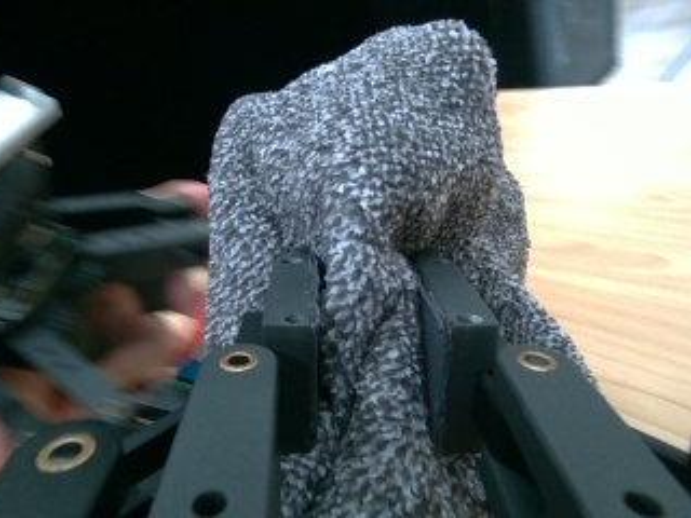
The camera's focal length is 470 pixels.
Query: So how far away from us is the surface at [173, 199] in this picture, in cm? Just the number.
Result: 19.5
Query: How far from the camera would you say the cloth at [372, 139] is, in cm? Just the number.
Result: 9.5
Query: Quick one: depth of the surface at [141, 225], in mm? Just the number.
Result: 188
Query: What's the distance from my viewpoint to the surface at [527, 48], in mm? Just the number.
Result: 1328
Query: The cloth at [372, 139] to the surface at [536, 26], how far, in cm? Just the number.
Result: 145.8
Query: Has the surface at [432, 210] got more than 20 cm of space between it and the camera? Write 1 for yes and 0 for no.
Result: 0
